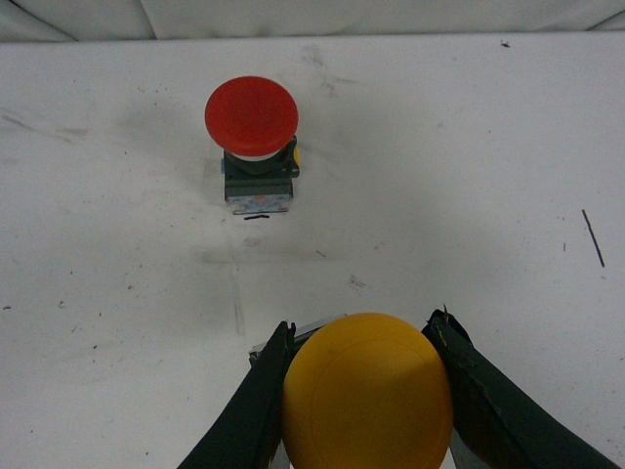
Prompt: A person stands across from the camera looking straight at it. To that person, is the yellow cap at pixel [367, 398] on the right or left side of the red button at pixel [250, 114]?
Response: Left.

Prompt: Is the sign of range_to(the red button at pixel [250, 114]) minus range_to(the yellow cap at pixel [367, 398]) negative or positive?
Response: Positive.

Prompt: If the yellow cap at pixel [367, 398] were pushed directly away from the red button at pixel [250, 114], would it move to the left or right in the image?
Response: Right.

